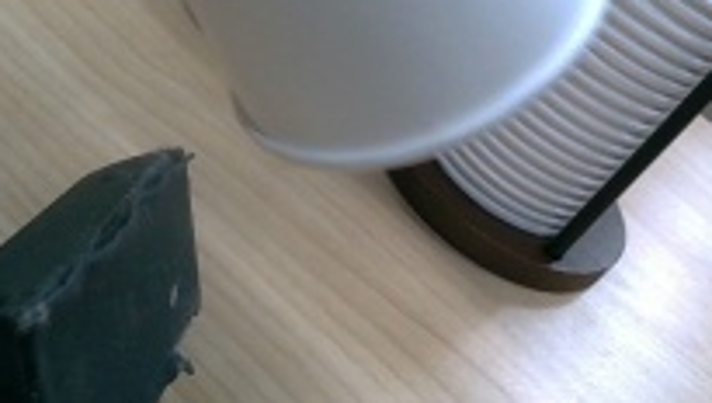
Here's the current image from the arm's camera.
**What depth does the camera see pixel <345, 401> at in centimetres?**
18.8

**Along the viewing direction, how far away is pixel <390, 8> in centimetres?**
10.6

**depth of pixel <446, 390>
Measure in centimetres.**
20.5

**Is pixel <421, 196> nearer the camera than pixel <78, 99>, or is it the reverse?**
pixel <78, 99>

